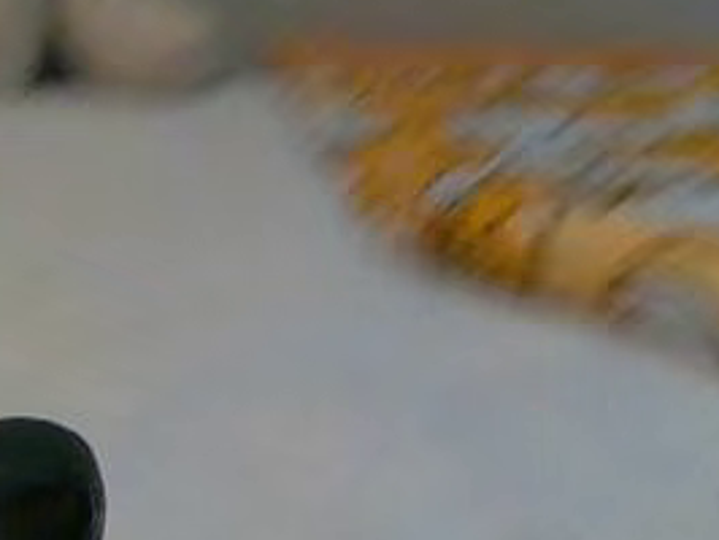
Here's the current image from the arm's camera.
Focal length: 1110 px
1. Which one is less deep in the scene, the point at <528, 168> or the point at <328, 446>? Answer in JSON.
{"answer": "point at <328, 446>"}
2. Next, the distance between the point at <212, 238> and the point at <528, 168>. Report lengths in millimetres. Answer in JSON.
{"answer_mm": 346}
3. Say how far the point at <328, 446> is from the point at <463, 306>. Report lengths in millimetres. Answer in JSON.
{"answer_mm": 220}
